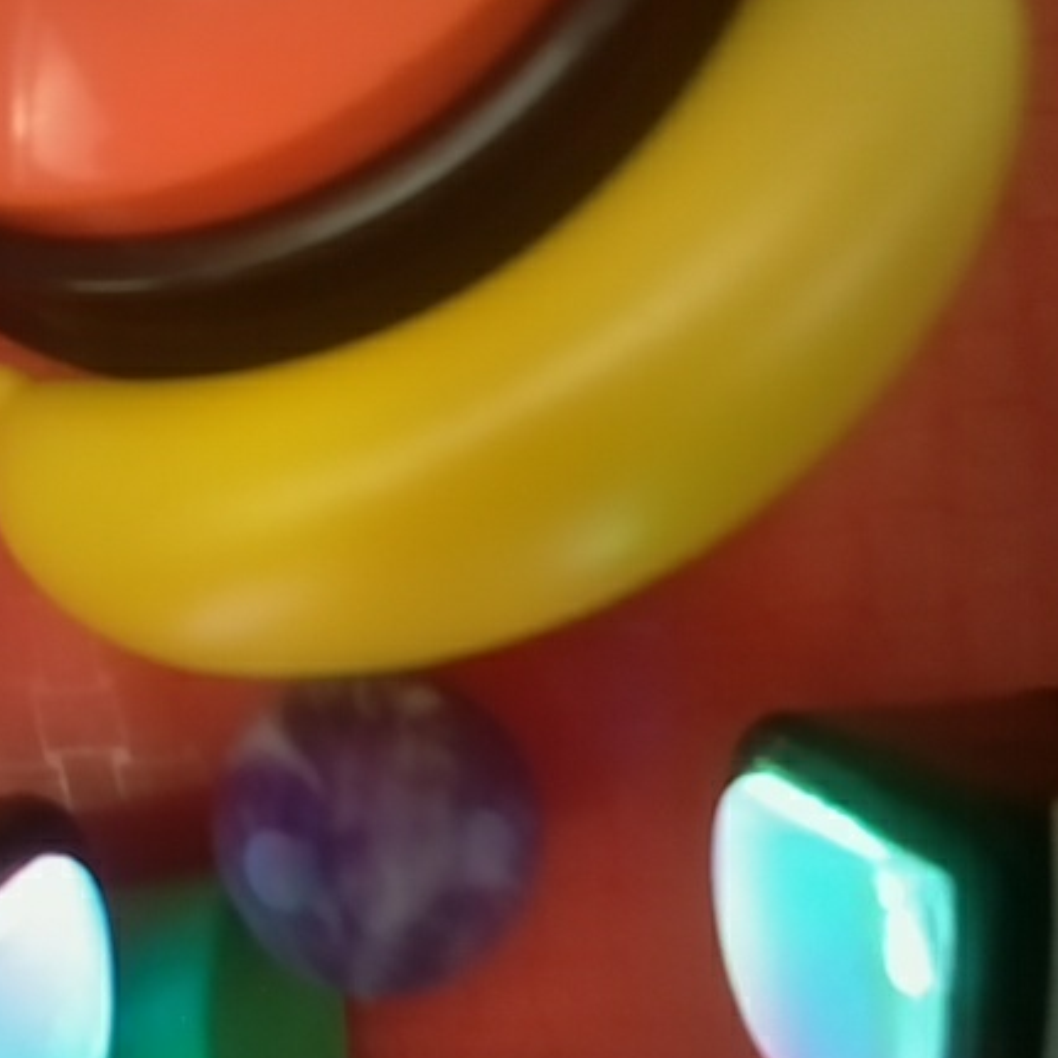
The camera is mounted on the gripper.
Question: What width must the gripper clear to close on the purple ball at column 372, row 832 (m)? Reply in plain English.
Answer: Side to side, the width of the purple ball at column 372, row 832 is about 0.025 m.

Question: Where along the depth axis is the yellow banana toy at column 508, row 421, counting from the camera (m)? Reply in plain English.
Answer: The z-distance from the camera to the yellow banana toy at column 508, row 421 is 0.053 m.

